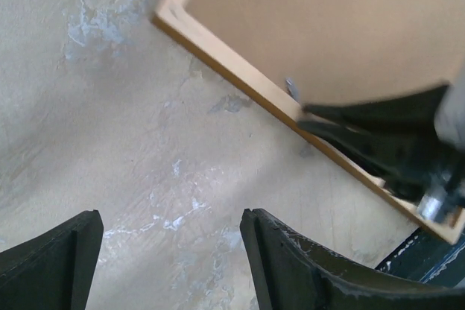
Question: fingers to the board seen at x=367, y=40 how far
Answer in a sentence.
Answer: Distance is 28.8 cm.

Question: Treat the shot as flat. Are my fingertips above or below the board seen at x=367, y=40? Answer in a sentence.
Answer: In the shot, the fingertips are below the board seen at x=367, y=40.

